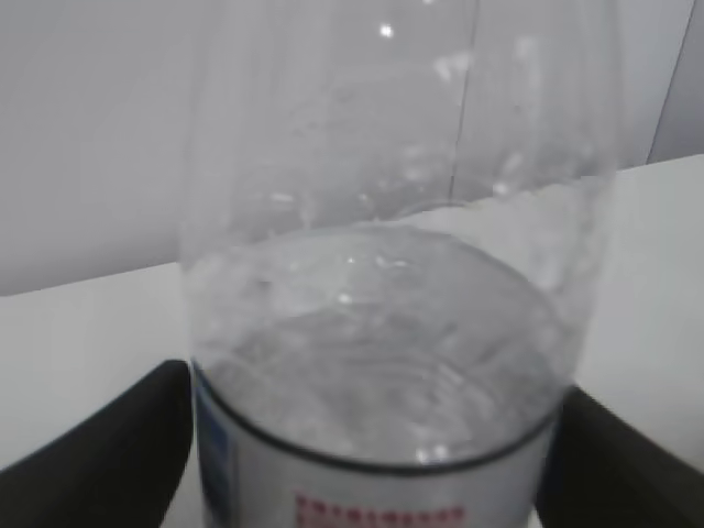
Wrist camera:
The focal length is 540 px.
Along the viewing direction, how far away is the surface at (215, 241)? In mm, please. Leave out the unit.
377
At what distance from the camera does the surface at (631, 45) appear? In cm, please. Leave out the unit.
60.2
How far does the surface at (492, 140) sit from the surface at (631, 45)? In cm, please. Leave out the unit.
22.2
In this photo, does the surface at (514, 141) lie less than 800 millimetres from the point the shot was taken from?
Yes.
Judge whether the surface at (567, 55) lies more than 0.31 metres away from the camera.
Yes.
